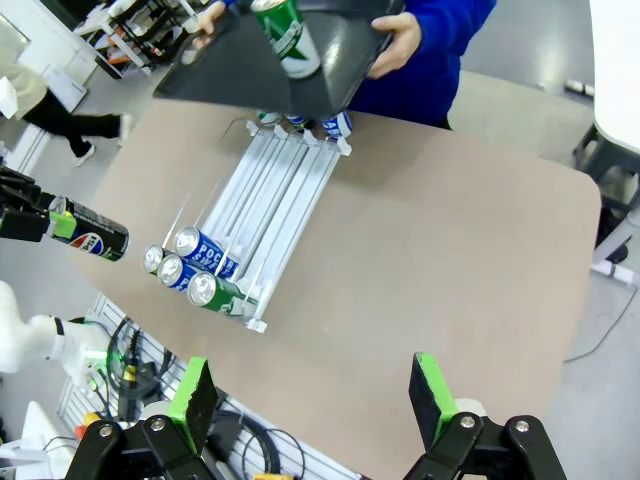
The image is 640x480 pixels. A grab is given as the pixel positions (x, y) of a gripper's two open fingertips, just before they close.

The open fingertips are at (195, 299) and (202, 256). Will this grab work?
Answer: No

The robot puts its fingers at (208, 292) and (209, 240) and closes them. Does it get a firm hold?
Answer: No

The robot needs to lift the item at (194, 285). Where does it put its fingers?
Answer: [[207, 313], [219, 273]]

